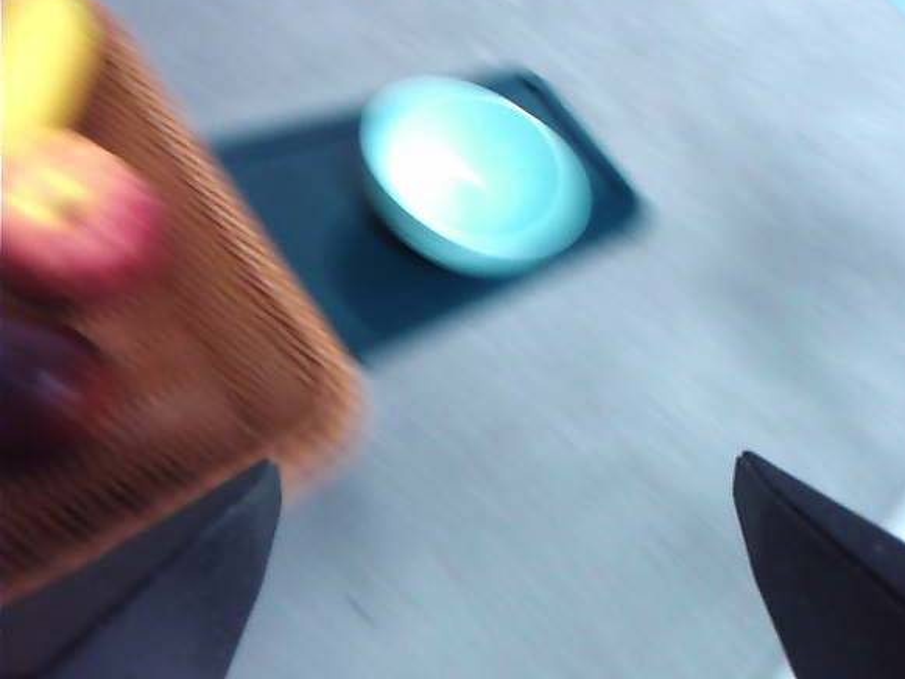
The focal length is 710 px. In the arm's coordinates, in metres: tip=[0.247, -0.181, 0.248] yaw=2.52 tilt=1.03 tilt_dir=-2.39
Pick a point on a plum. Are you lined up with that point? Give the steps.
Plum: pixel (31, 383)
Where the gripper would land if lowered vertically: below the image
Gap right in the image ~ -0.129 m
Gap up in the image ~ 0.077 m
Image right, in the arm's axes = (cos(yaw), sin(yaw)) = (cos(2.52), sin(2.52)) = (-0.813, 0.582)
Image up, in the arm's axes = (-sin(yaw), cos(yaw)) = (-0.582, -0.813)
Move = gap right * image right + gap up * image up = -0.129 * (-0.813, 0.582) + 0.077 * (-0.582, -0.813) = (0.060, -0.138) m
Goal = tip + move = (0.247, -0.181) + (0.060, -0.138) = (0.307, -0.319) m
Distance to move = sqrt(0.060**2 + (-0.138)**2) = 0.150 m
Lined up (within 0.02 m)? 0.150 >= 0.02, so no
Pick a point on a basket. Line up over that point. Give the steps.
Basket: pixel (204, 369)
Where the gripper would land if lowered vertically: below the image
Gap right in the image ~ -0.085 m
Gap up in the image ~ 0.126 m
Image right, in the arm's axes = (cos(yaw), sin(yaw)) = (cos(2.52), sin(2.52)) = (-0.813, 0.582)
Image up, in the arm's axes = (-sin(yaw), cos(yaw)) = (-0.582, -0.813)
Move = gap right * image right + gap up * image up = -0.085 * (-0.813, 0.582) + 0.126 * (-0.582, -0.813) = (-0.004, -0.152) m
Goal = tip + move = (0.247, -0.181) + (-0.004, -0.152) = (0.243, -0.333) m
Distance to move = sqrt((-0.004)**2 + (-0.152)**2) = 0.152 m
Lined up to begin with (within 0.02 m)? 0.152 >= 0.02, so no
